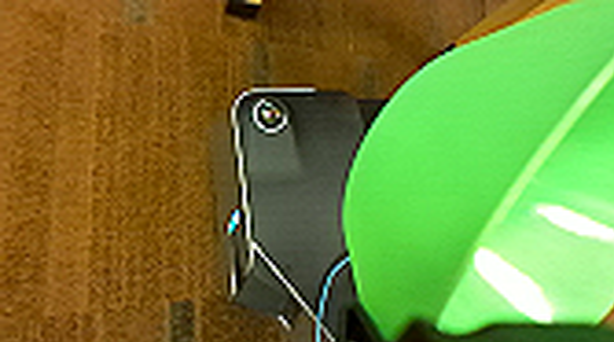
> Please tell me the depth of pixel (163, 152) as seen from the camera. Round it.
76 cm
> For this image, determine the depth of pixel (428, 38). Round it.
115 cm
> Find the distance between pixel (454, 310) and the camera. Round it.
18 cm
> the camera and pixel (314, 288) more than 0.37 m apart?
yes
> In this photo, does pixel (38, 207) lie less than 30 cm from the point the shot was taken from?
no
